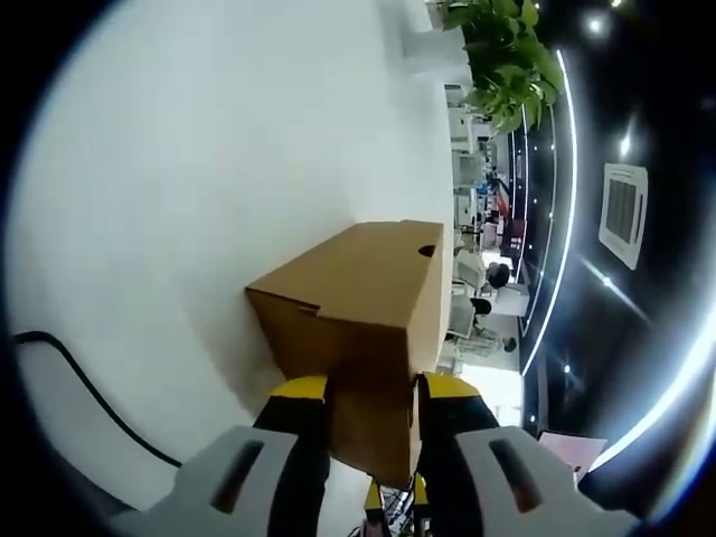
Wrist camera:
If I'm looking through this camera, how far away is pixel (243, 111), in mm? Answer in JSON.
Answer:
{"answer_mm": 106}
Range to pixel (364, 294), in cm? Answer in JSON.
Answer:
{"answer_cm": 10.9}
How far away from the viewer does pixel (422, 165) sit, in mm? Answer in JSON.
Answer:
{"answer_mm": 462}
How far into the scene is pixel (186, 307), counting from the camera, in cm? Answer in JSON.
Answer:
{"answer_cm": 9.6}
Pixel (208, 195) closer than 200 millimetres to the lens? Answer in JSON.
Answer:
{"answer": true}
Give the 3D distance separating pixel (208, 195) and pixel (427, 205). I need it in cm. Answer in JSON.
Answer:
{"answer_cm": 49.6}
